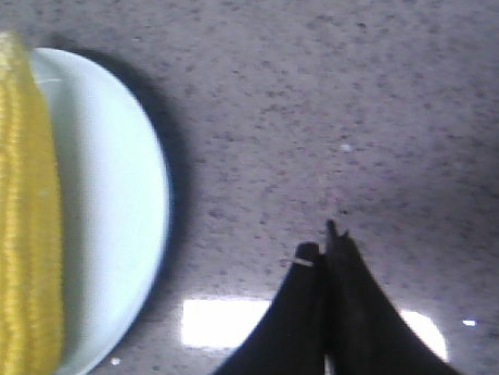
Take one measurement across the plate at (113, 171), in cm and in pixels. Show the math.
Physical size ≈ 14.8 cm
Edge pixels: (91, 369), (103, 68)
Apparent size = √((103 - 91)² + (369 - 68)²) = 301 px
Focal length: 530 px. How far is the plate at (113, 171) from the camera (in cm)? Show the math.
Distance = focal length × physical size / apparent size = 530 × 14.8 / 301 = 26.1 cm
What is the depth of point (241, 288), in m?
0.266
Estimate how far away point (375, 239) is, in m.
0.253
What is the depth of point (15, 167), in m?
0.260
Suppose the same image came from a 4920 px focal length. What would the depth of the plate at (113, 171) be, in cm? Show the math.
Distance = focal length × physical size / apparent size = 4920 × 14.8 / 301 = 241.9 cm
